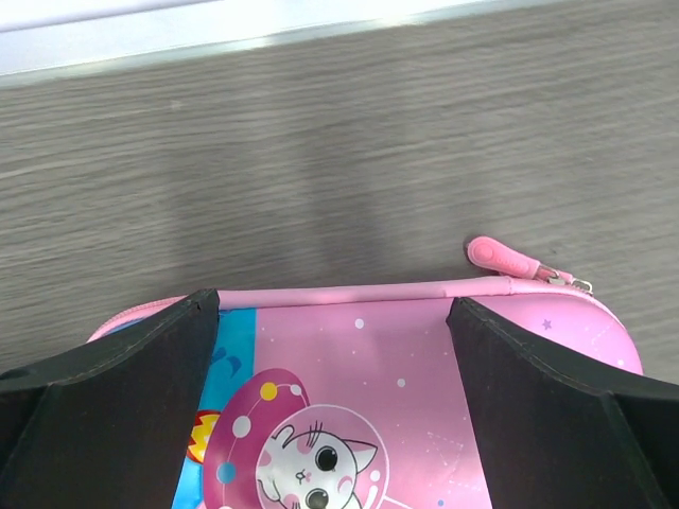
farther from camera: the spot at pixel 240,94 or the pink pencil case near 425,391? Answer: spot at pixel 240,94
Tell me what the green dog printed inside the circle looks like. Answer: The animal printed inside the circle is a white cat with pink cheeks, not a green dog.
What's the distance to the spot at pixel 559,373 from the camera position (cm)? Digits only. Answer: 7.9
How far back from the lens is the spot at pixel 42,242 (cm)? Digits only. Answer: 18.3
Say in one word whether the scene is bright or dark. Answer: Bright
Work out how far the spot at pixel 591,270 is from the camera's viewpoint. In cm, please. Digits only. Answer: 19.2
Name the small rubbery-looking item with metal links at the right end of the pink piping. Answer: A zipper pull
